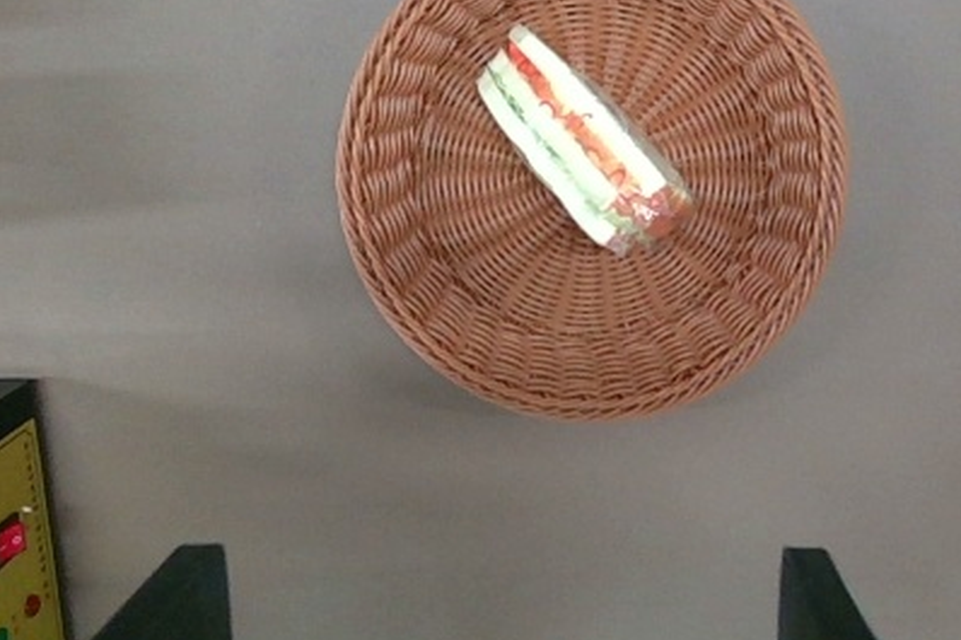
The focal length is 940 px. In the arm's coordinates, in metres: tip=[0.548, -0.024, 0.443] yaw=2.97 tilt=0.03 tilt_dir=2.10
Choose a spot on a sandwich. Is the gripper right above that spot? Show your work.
Sandwich: pixel (580, 141)
Going straight down, the gripper lands at: (545, 217)
Error right in the picture ≈ 0.020 m
Error up in the picture ≈ 0.053 m
Picture right, in the arm's axes = (cos(yaw), sin(yaw)) = (cos(2.97), sin(2.97)) = (-0.985, 0.171)
Picture up, in the arm's axes = (-sin(yaw), cos(yaw)) = (-0.171, -0.985)
Move = error right × picture right + error up × picture up = 0.020 × (-0.985, 0.171) + 0.053 × (-0.171, -0.985) = (-0.029, -0.049) m
New position = tip + move = (0.548, -0.024) + (-0.029, -0.049) = (0.519, -0.073) m
Length of the move = √((-0.029)² + (-0.049)²) = 0.057 m
Lined up (within 0.02 m)? 0.057 ≥ 0.02, so no
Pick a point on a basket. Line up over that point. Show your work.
Basket: pixel (406, 225)
Going straight down, the gripper lands at: (545, 217)
Error right in the picture ≈ -0.085 m
Error up in the picture ≈ -0.003 m
Picture right, in the arm's axes = (cos(yaw), sin(yaw)) = (cos(2.97), sin(2.97)) = (-0.985, 0.171)
Picture up, in the arm's axes = (-sin(yaw), cos(yaw)) = (-0.171, -0.985)
Move = error right × picture right + error up × picture up = -0.085 × (-0.985, 0.171) + (-0.003) × (-0.171, -0.985) = (0.084, -0.012) m
New position = tip + move = (0.548, -0.024) + (0.084, -0.012) = (0.632, -0.036) m
Length of the move = √(0.084² + (-0.012)²) = 0.085 m
Lined up before the move (within 0.02 m)? 0.085 ≥ 0.02, so no
